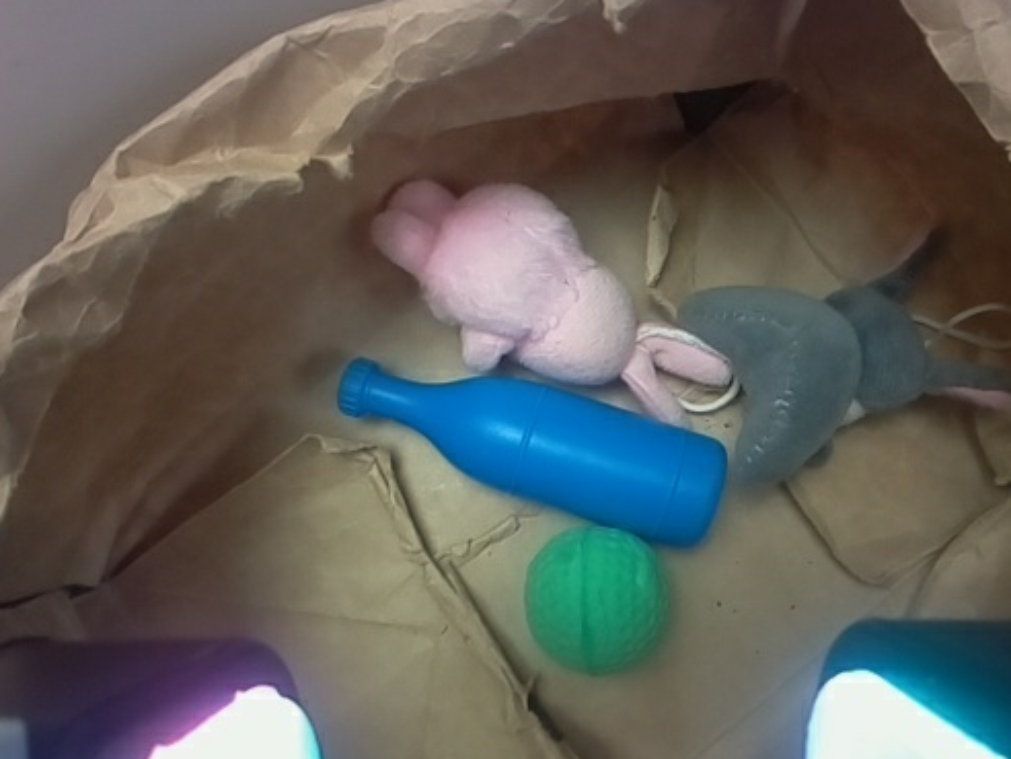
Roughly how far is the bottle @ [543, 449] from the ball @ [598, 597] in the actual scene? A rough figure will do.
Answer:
42 millimeters
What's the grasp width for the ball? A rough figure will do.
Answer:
37 millimeters
